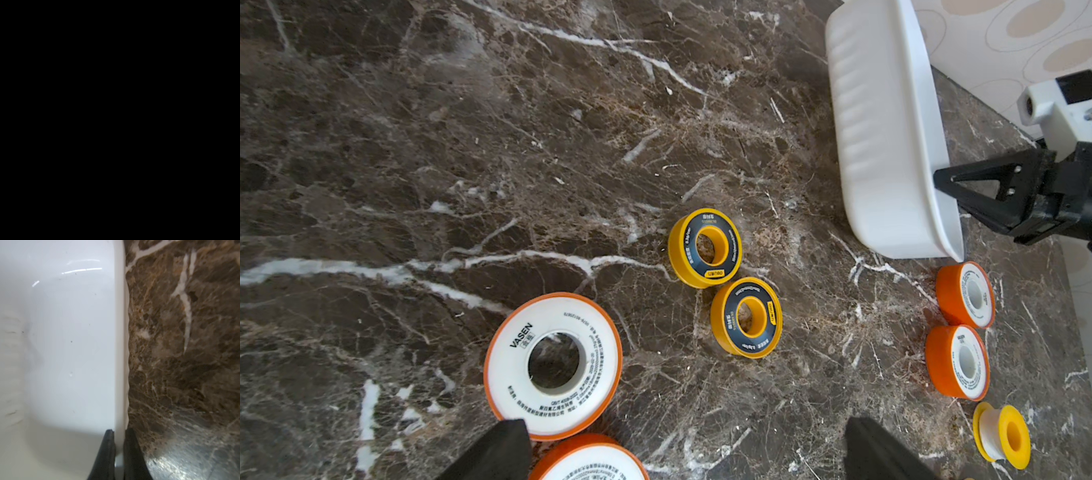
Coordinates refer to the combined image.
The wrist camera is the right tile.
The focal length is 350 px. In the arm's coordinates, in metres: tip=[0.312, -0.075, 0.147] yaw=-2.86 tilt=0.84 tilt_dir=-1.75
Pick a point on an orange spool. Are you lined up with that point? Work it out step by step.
Orange spool: at (509, 374)
Where the gripper would land, going straight down: (590, 385)
Offset right in the image ~ -0.044 m
Offset up in the image ~ 0.007 m
Image right, in the arm's axes = (cos(yaw), sin(yaw)) = (cos(-2.86), sin(-2.86)) = (-0.961, -0.278)
Image up, in the arm's axes = (-sin(yaw), cos(yaw)) = (0.278, -0.961)
Move = offset right * image right + offset up * image up = -0.044 * (-0.961, -0.278) + 0.007 * (0.278, -0.961) = (0.044, 0.006) m
Goal = tip + move = (0.312, -0.075) + (0.044, 0.006) = (0.356, -0.069) m
Distance to move = sqrt(0.044**2 + 0.006**2) = 0.044 m
Lined up (within 0.02 m)? 0.044 >= 0.02, so no
